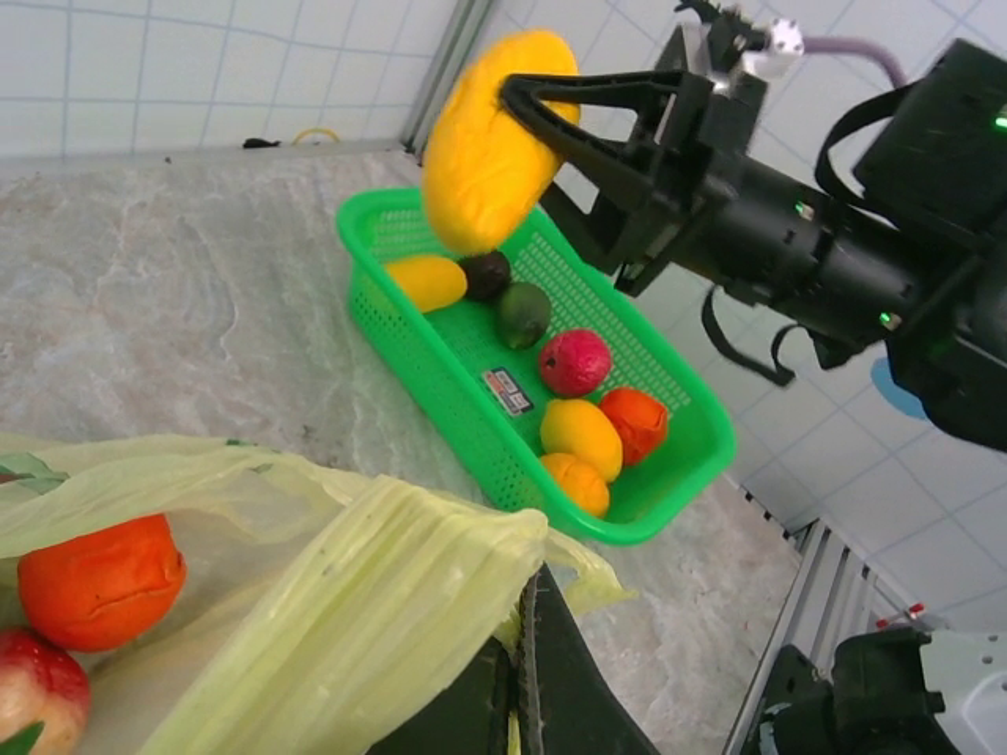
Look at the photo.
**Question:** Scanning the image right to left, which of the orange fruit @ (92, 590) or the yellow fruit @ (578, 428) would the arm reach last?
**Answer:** The orange fruit

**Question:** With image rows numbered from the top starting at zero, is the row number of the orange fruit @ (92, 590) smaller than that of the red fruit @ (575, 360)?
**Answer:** No

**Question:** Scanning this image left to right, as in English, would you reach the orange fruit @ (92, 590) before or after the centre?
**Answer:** Before

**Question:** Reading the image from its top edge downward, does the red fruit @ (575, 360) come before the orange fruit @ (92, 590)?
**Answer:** Yes

